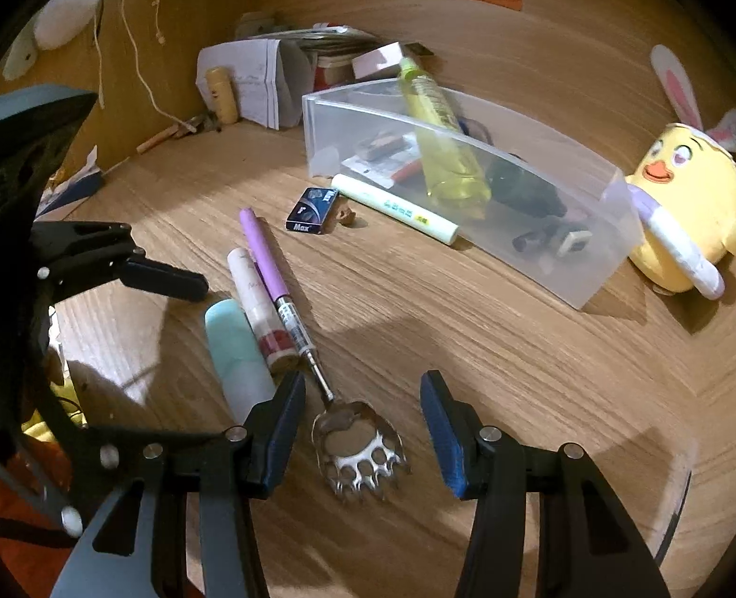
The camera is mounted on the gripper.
- Please tell me the depth of the yellow bottle at (x=430, y=105) as seen from the camera. Round it.
- 21 centimetres
- which is nearer, the spot at pixel (x=542, y=281) or the spot at pixel (x=398, y=359)
- the spot at pixel (x=398, y=359)
- What's the z-distance of the spot at pixel (x=338, y=480) from the camera? Round it.
- 10 centimetres
- What's the depth to the table at (x=507, y=361)? Round it.
- 14 centimetres
- Let me know the depth of the spot at pixel (x=449, y=120). Round it.
- 20 centimetres
- From where this photo was taken, how far away is the spot at pixel (x=326, y=316)? Round it.
- 15 centimetres
- Find the depth of the spot at pixel (x=346, y=525). Round it.
- 9 centimetres
